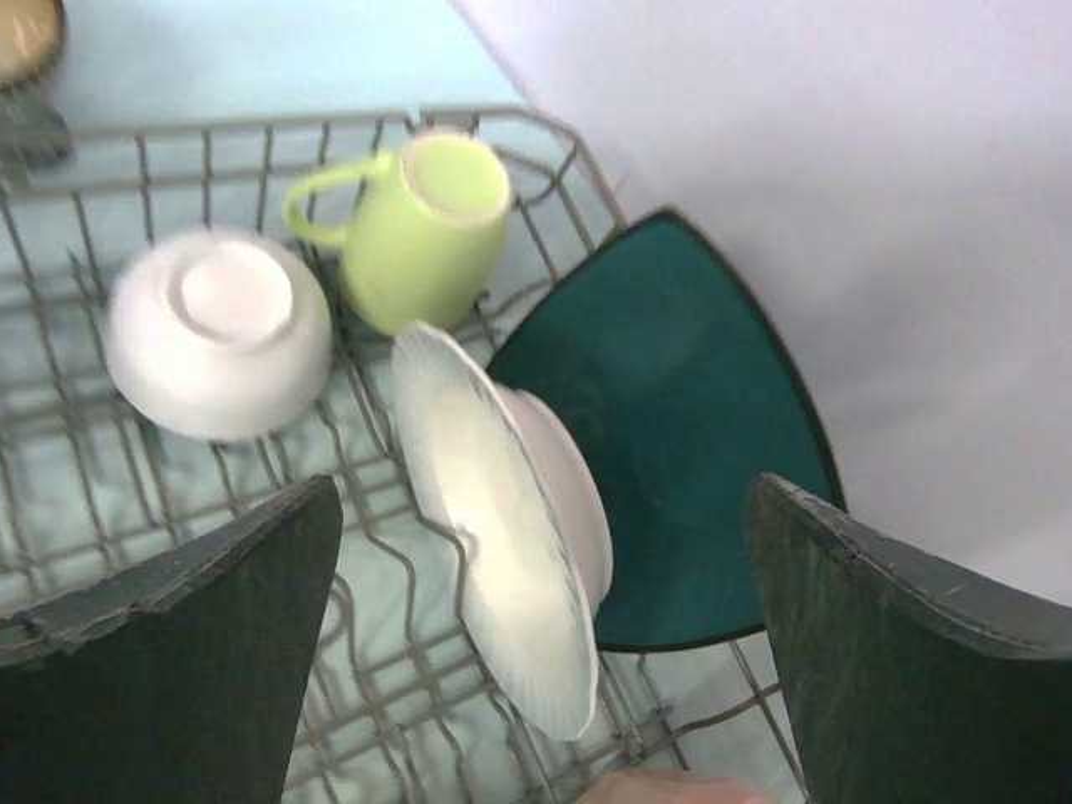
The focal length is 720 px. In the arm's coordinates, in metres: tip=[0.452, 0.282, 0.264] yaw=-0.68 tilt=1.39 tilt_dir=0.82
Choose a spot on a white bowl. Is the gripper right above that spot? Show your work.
White bowl: pixel (218, 344)
Where the gripper would land: (357, 661)
Gap right in the picture ≈ -0.086 m
Gap up in the picture ≈ 0.122 m
Picture right, in the arm's axes = (cos(yaw), sin(yaw)) = (cos(-0.68), sin(-0.68)) = (0.778, -0.629)
Picture up, in the arm's axes = (-sin(yaw), cos(yaw)) = (0.629, 0.778)
Move = gap right · picture right + gap up · picture up = -0.086 · (0.778, -0.629) + 0.122 · (0.629, 0.778) = (0.010, 0.149) m
Target = tip + move = (0.452, 0.282) + (0.010, 0.149) = (0.462, 0.431) m
Length of the move = √(0.010² + 0.149²) = 0.149 m
Lined up (within 0.02 m)? 0.149 ≥ 0.02, so no
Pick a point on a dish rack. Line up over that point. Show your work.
Dish rack: pixel (10, 489)
Where the gripper would land: (357, 661)
Gap right in the picture ≈ -0.163 m
Gap up in the picture ≈ 0.063 m
Picture right, in the arm's axes = (cos(yaw), sin(yaw)) = (cos(-0.68), sin(-0.68)) = (0.778, -0.629)
Picture up, in the arm's axes = (-sin(yaw), cos(yaw)) = (0.629, 0.778)
Move = gap right · picture right + gap up · picture up = -0.163 · (0.778, -0.629) + 0.063 · (0.629, 0.778) = (-0.087, 0.152) m
Target = tip + move = (0.452, 0.282) + (-0.087, 0.152) = (0.365, 0.434) m
Length of the move = √((-0.087)² + 0.152²) = 0.175 m
Lined up already (within 0.02 m)? 0.175 ≥ 0.02, so no
